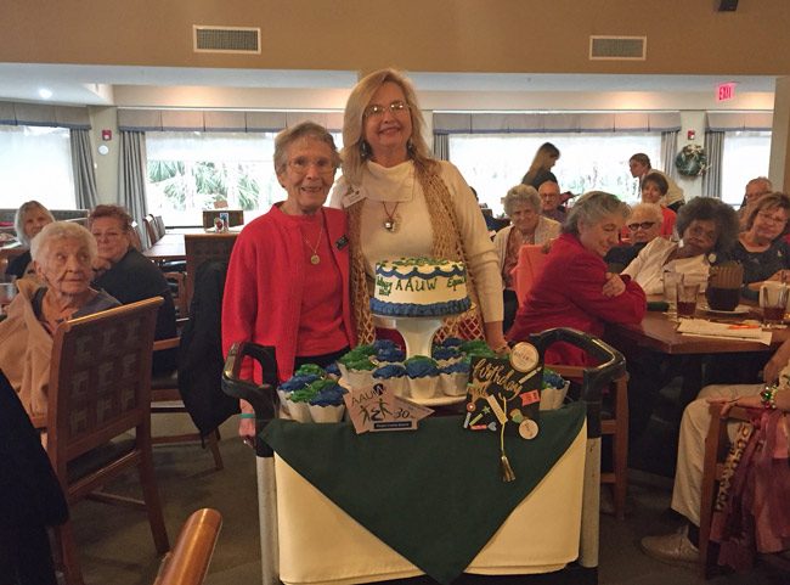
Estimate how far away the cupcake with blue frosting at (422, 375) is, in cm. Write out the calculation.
Opposite edges: (421, 355), (421, 400)
Physical span ~ 8.5 cm
Span in the image = 400 - 355 = 45 px
Focal length ~ 680 px
Depth = focal length * physical span / span in the image = 680 * 8.5 / 45 = 128.4 cm
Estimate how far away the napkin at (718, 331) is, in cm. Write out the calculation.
Opposite edges: (678, 325), (772, 335)
Physical span ~ 31.1 cm
Span in the image = sqrt((772 - 678)**2 + (335 - 325)**2) = 95 px
Depth = focal length * physical span / span in the image = 680 * 31.1 / 95 = 222.6 cm
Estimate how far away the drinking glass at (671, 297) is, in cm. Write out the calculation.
Opposite edges: (673, 270), (673, 317)
Physical span ~ 19.3 cm
Span in the image = 317 - 270 = 47 px
Depth = focal length * physical span / span in the image = 680 * 19.3 / 47 = 279.2 cm
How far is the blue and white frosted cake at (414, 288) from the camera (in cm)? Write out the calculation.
Opposite edges: (370, 297), (471, 299)
Physical span ~ 20.2 cm
Span in the image = sqrt((471 - 370)**2 + (299 - 297)**2) = 101 px
Depth = focal length * physical span / span in the image = 680 * 20.2 / 101 = 136.0 cm
